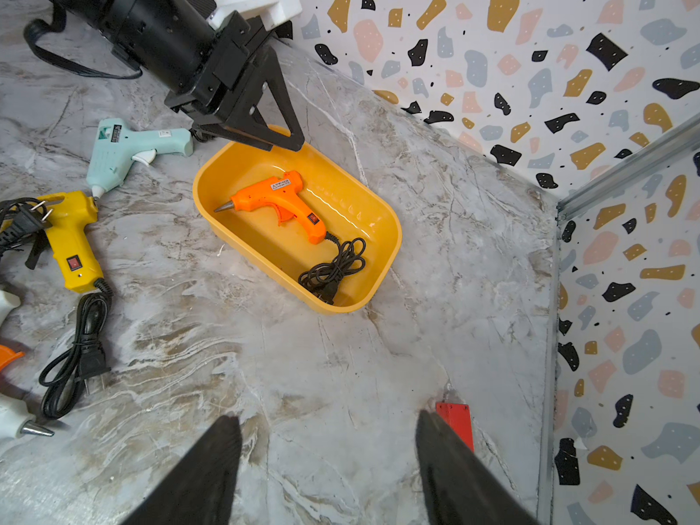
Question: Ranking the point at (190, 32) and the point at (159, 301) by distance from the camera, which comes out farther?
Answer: point at (159, 301)

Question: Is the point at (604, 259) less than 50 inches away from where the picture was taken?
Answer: Yes.

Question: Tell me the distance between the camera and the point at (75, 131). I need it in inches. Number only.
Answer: 14.5

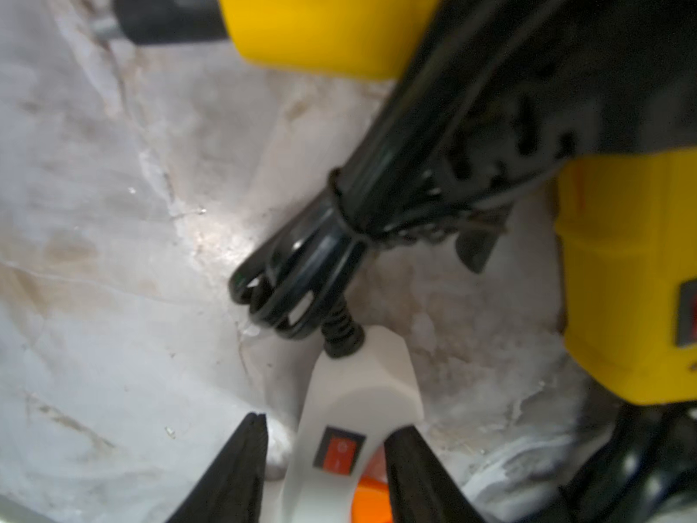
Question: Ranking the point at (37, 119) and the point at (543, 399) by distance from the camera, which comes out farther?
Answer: point at (543, 399)

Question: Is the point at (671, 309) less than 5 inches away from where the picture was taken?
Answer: Yes.

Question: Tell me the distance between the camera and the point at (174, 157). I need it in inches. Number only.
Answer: 2.9

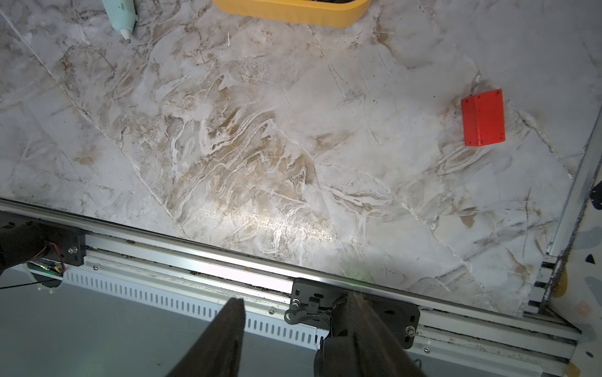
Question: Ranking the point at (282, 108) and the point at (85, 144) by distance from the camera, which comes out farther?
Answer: point at (85, 144)

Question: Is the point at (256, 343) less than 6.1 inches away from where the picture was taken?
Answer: No.

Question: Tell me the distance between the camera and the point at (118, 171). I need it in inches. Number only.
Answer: 14.7

